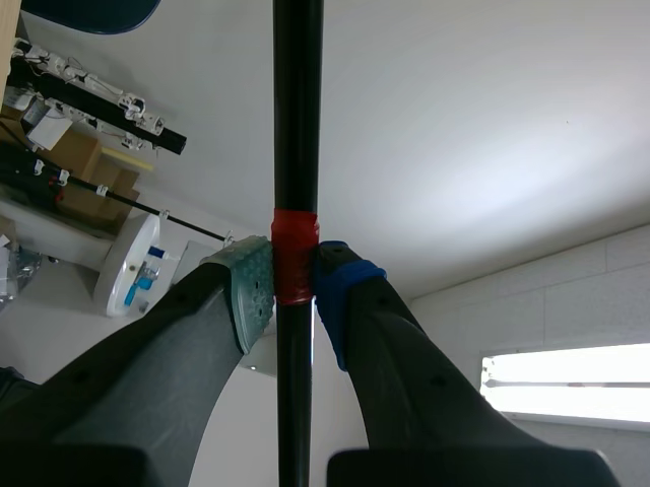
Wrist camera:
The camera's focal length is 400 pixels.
Given pixel (260, 415) and pixel (488, 87), the farther one from the lens is pixel (260, 415).
The distance separating pixel (72, 213) and pixel (583, 310) is roughly 2.59 meters.
Along the camera's viewing axis, pixel (527, 297) is 2.02 meters out.
The segment joining pixel (356, 239) and pixel (527, 297) has a length of 1.00 meters.
The picture puts pixel (583, 310) at a depth of 1.70 meters.
